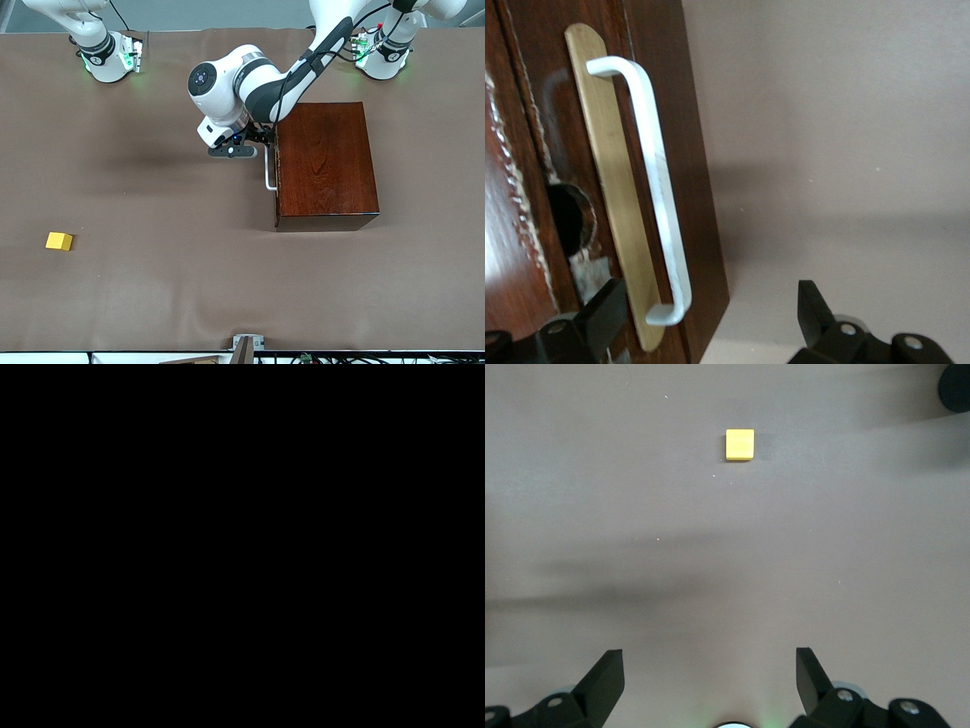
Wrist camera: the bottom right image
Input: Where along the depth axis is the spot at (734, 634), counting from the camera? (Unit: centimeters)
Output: 64.5 cm
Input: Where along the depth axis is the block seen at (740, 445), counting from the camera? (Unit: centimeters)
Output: 52.5 cm
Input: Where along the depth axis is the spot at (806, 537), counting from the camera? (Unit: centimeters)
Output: 60.2 cm
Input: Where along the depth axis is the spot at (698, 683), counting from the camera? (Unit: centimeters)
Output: 67.0 cm
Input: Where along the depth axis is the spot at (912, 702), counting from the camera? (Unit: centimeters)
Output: 10.0 cm
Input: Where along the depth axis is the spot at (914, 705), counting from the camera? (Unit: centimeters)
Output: 9.5 cm
